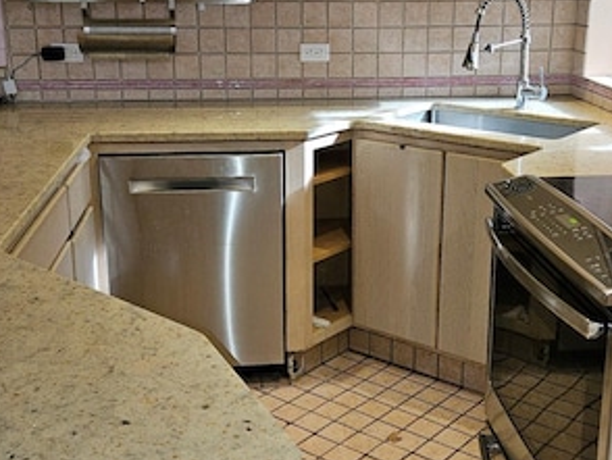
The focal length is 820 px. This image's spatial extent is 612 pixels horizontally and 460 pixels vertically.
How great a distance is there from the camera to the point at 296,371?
3004 mm

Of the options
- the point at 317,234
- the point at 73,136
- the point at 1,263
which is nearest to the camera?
the point at 1,263

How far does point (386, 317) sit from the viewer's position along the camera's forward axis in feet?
9.76

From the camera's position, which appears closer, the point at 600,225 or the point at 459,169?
the point at 600,225

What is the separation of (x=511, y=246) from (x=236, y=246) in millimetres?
1135

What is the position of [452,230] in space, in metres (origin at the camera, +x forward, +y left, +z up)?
(2.70, -0.48, 0.00)

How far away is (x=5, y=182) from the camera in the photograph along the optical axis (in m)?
2.06

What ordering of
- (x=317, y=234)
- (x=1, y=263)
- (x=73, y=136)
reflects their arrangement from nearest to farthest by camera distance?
(x=1, y=263), (x=73, y=136), (x=317, y=234)

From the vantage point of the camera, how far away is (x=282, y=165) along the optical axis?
2.71 metres

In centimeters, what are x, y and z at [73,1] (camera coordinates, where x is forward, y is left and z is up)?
(299, 84, 84)

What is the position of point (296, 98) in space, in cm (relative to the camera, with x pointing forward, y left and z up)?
(320, 4, 51)

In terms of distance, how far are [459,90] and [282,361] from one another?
1254 mm

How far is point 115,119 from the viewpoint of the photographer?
2.84 meters

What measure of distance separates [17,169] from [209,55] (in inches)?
45.9

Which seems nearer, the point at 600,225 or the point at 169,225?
the point at 600,225

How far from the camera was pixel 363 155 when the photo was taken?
2857 millimetres

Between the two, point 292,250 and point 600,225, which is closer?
point 600,225

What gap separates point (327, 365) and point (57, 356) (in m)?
2.01

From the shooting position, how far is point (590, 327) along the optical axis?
146 cm

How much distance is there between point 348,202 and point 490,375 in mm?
1106

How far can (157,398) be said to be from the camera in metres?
1.04

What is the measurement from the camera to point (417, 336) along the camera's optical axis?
114 inches

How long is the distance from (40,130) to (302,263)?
3.17ft
